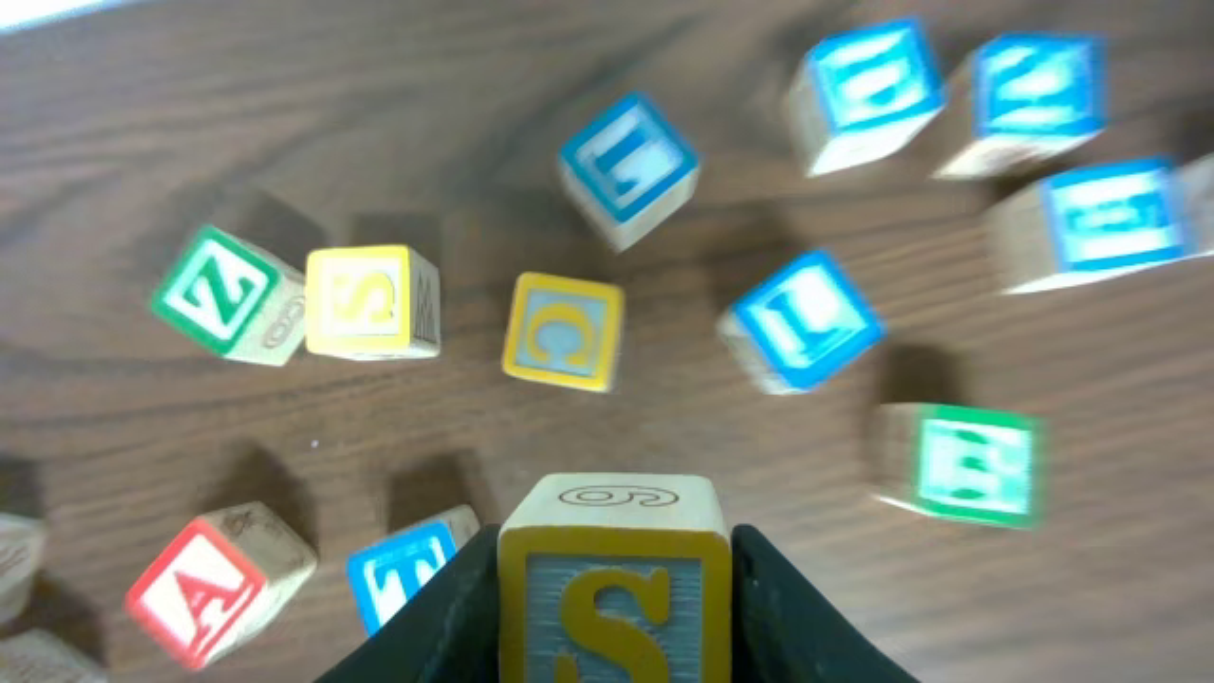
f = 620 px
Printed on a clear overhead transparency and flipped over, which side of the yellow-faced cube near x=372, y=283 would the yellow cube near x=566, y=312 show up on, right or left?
left
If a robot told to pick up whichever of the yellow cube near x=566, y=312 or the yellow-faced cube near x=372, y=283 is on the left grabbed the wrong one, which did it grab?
the yellow cube
